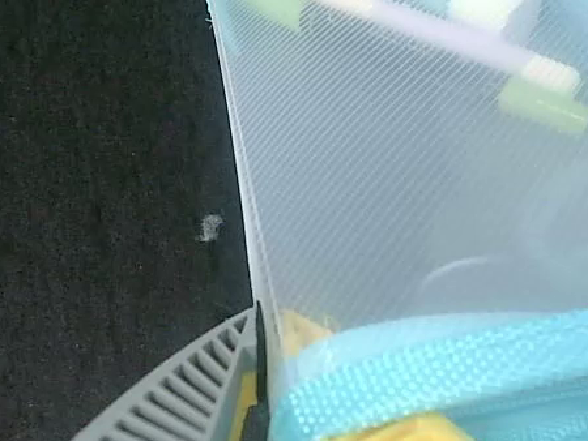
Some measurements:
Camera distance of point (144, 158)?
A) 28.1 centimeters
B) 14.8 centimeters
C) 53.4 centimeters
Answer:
A
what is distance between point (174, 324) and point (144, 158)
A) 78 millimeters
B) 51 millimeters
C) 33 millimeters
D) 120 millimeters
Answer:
A
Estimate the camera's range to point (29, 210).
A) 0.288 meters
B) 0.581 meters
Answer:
A
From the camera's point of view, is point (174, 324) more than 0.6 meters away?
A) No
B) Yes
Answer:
A
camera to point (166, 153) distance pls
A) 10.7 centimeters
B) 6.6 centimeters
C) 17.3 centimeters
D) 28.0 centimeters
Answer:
D
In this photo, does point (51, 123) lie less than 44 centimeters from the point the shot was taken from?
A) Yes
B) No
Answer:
A
